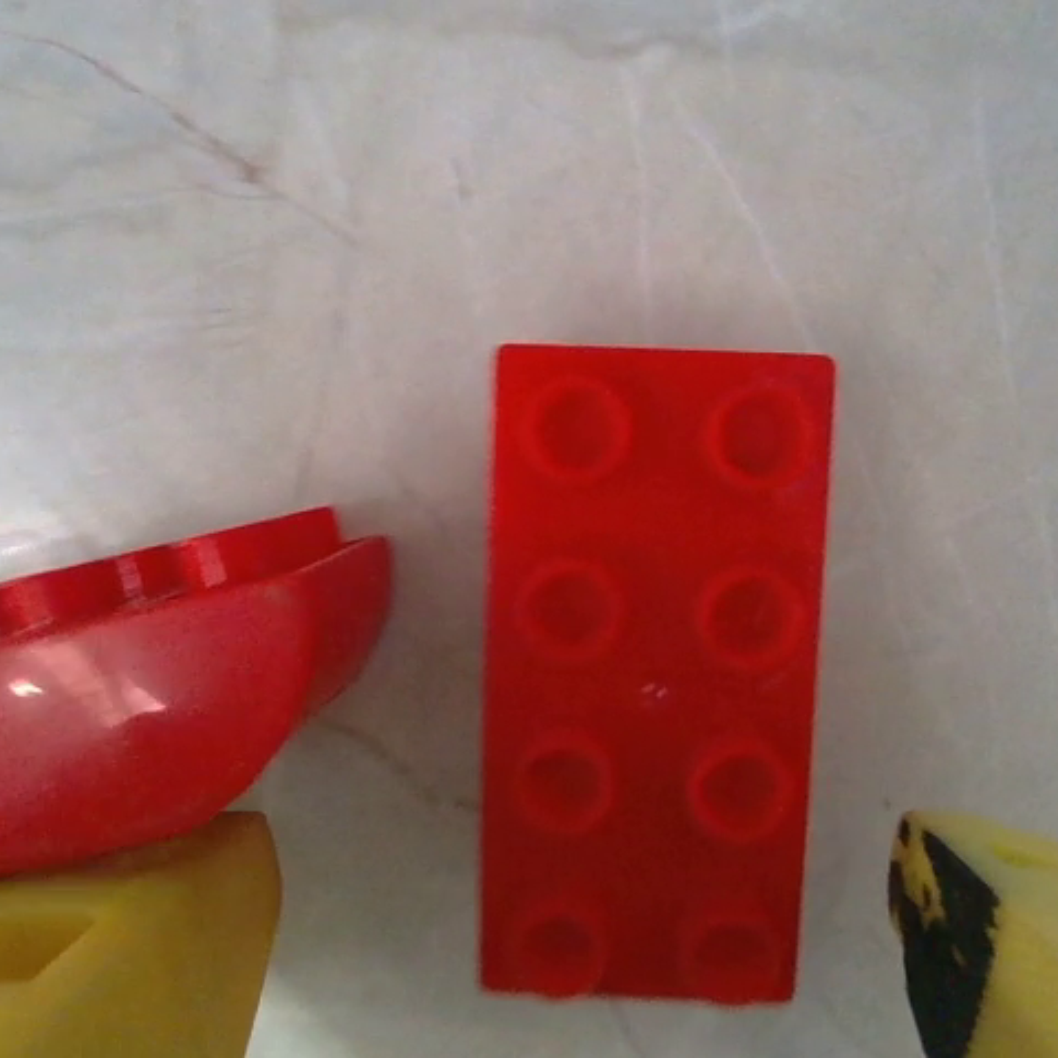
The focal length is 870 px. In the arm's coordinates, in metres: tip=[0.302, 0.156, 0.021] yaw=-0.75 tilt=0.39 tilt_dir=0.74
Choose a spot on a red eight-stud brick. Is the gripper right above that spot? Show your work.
Red eight-stud brick: pixel (657, 662)
Where the gripper would land: (583, 858)
Error right in the image ≈ 0.007 m
Error up in the image ≈ 0.023 m
Image right, in the arm's axes = (cos(yaw), sin(yaw)) = (cos(-0.75), sin(-0.75)) = (0.732, -0.682)
Image up, in the arm's axes = (-sin(yaw), cos(yaw)) = (0.682, 0.732)
Move = error right · image right + error up · image up = 0.007 · (0.732, -0.682) + 0.023 · (0.682, 0.732) = (0.021, 0.012) m
New position = tip + move = (0.302, 0.156) + (0.021, 0.012) = (0.323, 0.168) m
Distance to move = √(0.021² + 0.012²) = 0.024 m
Lined up (within 0.02 m)? 0.024 ≥ 0.02, so no
